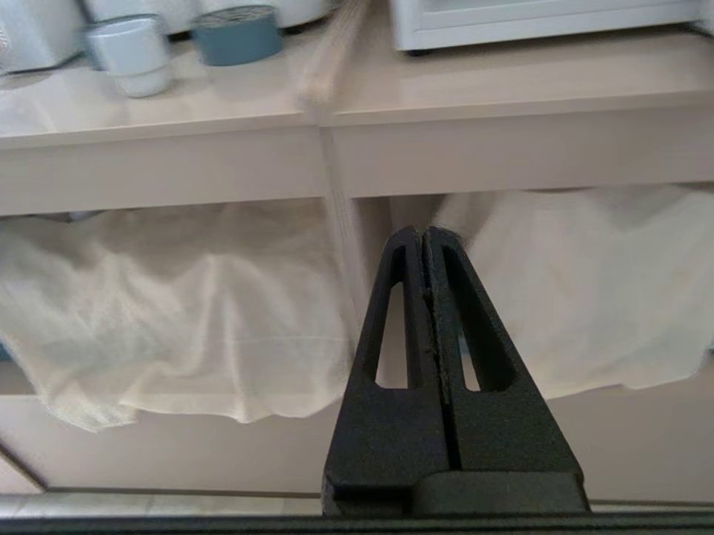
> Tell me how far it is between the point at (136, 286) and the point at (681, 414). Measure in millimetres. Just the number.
928
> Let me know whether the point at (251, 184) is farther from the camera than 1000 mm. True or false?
false
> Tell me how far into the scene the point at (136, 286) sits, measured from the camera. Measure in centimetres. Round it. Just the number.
83
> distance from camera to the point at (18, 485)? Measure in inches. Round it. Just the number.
45
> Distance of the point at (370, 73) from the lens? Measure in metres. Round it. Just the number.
0.56
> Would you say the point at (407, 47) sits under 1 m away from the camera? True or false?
true
